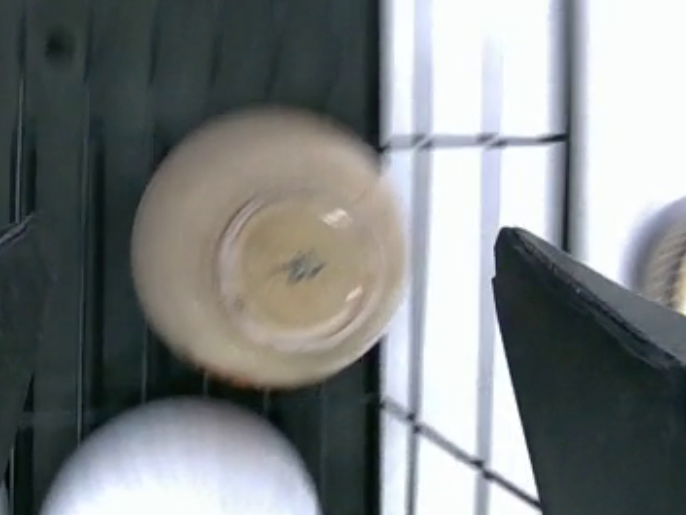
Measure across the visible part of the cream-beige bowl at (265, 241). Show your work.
True size ≈ 10.3 cm
Edges: (133, 247), (405, 247)
Apparent size = 405 − 133 = 272 px
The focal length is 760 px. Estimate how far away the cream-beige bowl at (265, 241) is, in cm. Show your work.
Depth = focal length × true size / apparent size = 760 × 10.3 / 272 = 28.8 cm
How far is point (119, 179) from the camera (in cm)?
35.0
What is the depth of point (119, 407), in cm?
34.5
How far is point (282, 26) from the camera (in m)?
0.368
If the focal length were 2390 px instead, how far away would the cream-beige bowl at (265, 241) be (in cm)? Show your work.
Depth = focal length × true size / apparent size = 2390 × 10.3 / 272 = 90.5 cm
